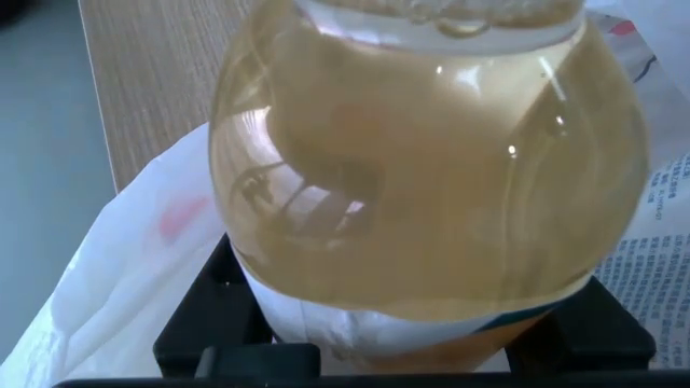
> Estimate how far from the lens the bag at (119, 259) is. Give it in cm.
About 17 centimeters from the camera.
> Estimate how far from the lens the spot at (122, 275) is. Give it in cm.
About 17 centimeters from the camera.
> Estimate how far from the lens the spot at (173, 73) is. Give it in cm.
About 23 centimeters from the camera.
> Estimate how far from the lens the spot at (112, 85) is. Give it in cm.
About 22 centimeters from the camera.
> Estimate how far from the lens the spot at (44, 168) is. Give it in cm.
About 97 centimeters from the camera.
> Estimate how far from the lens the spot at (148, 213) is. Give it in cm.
About 18 centimeters from the camera.
